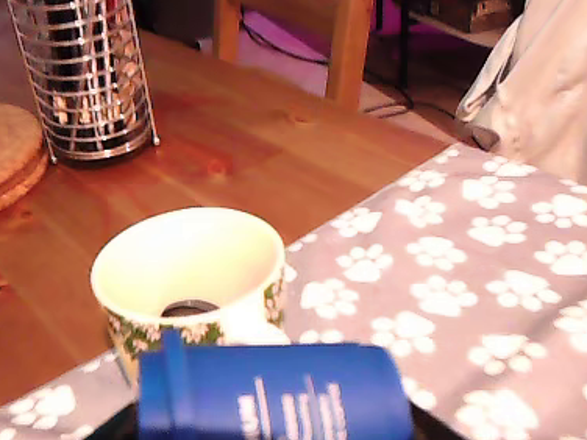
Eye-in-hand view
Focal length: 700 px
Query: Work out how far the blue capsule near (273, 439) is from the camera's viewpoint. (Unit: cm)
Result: 10.1
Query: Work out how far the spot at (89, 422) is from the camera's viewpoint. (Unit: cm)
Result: 32.3
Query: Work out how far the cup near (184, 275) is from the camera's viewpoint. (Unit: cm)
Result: 34.1
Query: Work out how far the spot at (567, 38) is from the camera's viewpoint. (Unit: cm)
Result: 61.5
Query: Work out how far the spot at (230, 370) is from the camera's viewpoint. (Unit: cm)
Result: 10.6
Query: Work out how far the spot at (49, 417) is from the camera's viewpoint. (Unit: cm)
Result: 32.7
